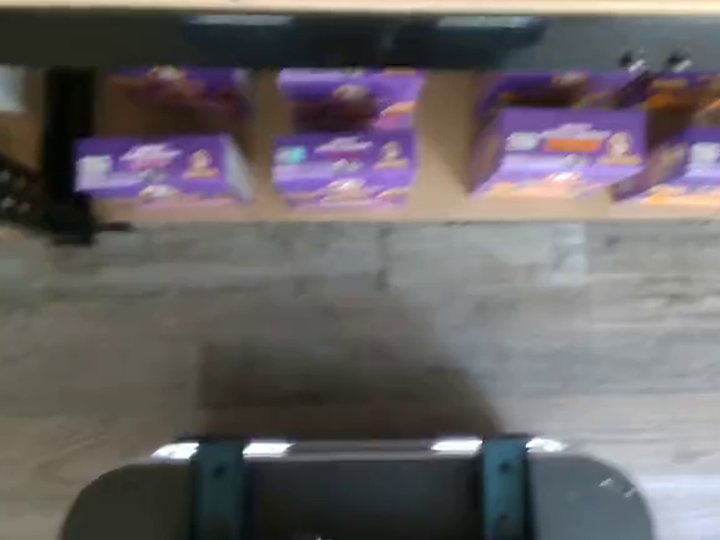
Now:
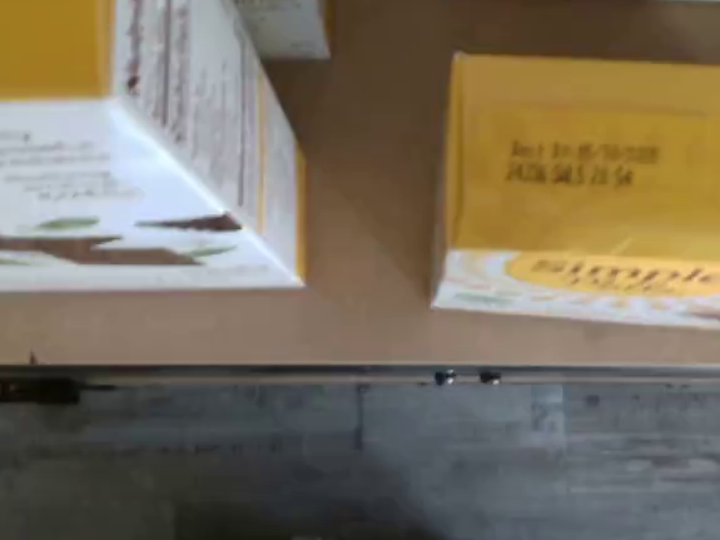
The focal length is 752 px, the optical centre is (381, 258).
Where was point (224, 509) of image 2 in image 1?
[249, 348]
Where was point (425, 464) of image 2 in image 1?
[447, 303]
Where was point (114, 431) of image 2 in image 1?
[132, 273]
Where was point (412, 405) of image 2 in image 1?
[435, 247]
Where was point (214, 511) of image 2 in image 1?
[239, 350]
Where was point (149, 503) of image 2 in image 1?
[172, 343]
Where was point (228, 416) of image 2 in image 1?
[250, 258]
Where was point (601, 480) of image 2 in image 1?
[618, 317]
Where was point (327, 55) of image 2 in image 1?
out of view
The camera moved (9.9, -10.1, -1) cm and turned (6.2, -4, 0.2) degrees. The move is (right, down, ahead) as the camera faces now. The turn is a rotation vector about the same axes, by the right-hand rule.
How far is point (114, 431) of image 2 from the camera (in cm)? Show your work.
Same point in image 1: (132, 273)
Lens distortion: small
Corrected for the turn = (132, 273) rotated by (-6.2, 4, -0.2) degrees = (188, 355)
Parallax in y = 355 - 431 = -76 px
Pixels from centre = 355 - 258 = 97 px
Depth = (focal length · move down - pixels from centre · move ahead) / parallax = (752 · (-10.1) - 97 · (-1)) / (-76) = (-7595.2 - (-97)) / (-76) = -7498.2 / (-76) = 98.7 cm
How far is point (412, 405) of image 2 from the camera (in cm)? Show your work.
Same point in image 1: (435, 247)
Lens distortion: small
Corrected for the turn = (435, 247) rotated by (-6.2, 4, -0.2) degrees = (489, 329)
Parallax in x = 489 - 412 = 77 px
Pixels from centre = 489 - 381 = 108 px
Depth = (focal length · move right - pixels from centre · move ahead) / parallax = (752 · 9.9 - 108 · (-1)) / 77 = (7444.8 - (-108)) / 77 = 7552.8 / 77 = 98.1 cm
